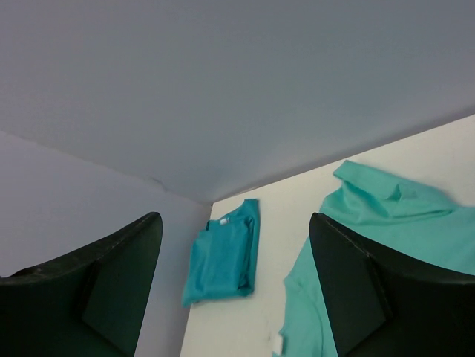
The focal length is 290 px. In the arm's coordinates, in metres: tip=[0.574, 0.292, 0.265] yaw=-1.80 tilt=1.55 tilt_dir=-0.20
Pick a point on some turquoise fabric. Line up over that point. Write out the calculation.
Turquoise fabric: pixel (223, 259)
Going straight down, the gripper lands at: (456, 299)
Error right in the image: about -0.335 m
Error up in the image: about 0.143 m
Image right, in the arm's axes = (cos(yaw), sin(yaw)) = (cos(-1.80), sin(-1.80)) = (-0.227, -0.974)
Image up, in the arm's axes = (-sin(yaw), cos(yaw)) = (0.974, -0.227)
Move = error right * image right + error up * image up = -0.335 * (-0.227, -0.974) + 0.143 * (0.974, -0.227) = (0.215, 0.294) m
New position = tip + move = (0.574, 0.292) + (0.215, 0.294) = (0.789, 0.586) m
Length of the move = sqrt(0.215^2 + 0.294^2) = 0.364 m
Already lined up (within 0.02 m)? 0.364 >= 0.02, so no
